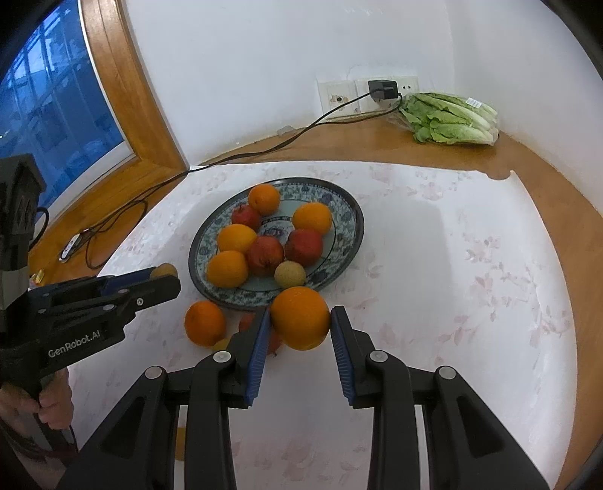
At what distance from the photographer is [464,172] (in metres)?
0.252

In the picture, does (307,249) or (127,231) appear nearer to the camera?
(307,249)

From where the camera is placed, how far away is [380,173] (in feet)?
0.925

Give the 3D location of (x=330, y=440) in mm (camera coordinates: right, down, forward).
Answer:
(18, 117, 109)

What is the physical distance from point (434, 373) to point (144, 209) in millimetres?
509

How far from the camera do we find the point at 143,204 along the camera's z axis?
410 millimetres

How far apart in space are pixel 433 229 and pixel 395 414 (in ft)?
0.633

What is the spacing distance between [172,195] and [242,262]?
287mm

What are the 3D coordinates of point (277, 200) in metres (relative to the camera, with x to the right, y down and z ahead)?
(-0.026, -0.055, 0.242)

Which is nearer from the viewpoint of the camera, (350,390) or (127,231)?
(350,390)

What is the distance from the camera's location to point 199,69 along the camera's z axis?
12.55 inches

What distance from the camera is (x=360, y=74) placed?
0.397m

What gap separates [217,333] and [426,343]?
0.150 metres

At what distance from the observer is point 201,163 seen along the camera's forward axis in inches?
18.35

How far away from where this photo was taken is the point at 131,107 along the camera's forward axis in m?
0.307

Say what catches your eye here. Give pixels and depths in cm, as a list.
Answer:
- plate (354, 226): 20.4 cm
- orange (300, 319): 10.9 cm

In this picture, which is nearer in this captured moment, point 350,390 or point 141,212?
point 350,390

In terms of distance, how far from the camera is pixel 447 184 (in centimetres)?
23.9
